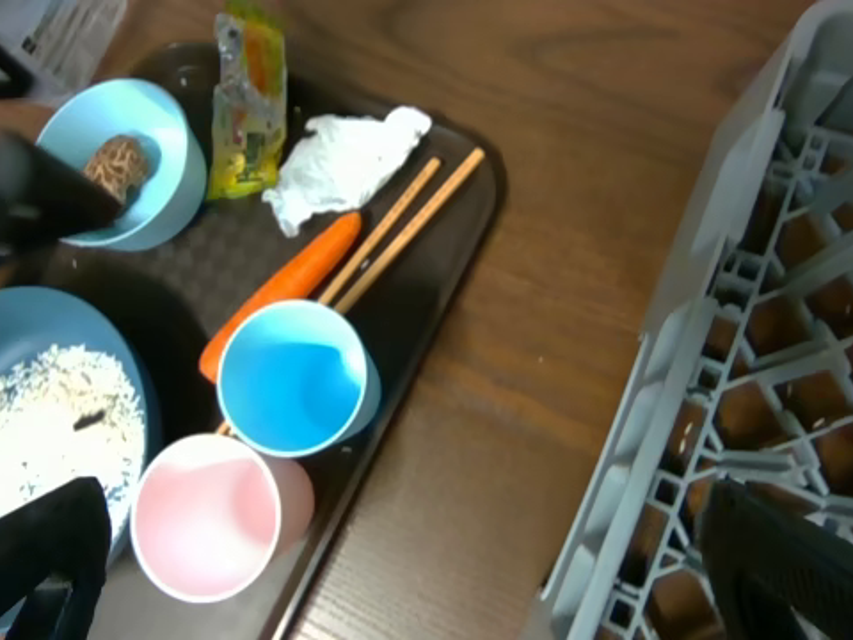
**Question:** Pushing the carrot rightward: does that bring it nearer the image centre? Return JSON.
**Answer:** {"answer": "yes"}

**Question:** If the image were rotated by two quarter turns, would the small light blue dish @ column 123, row 107 sit on the left or right? Return JSON.
**Answer:** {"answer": "right"}

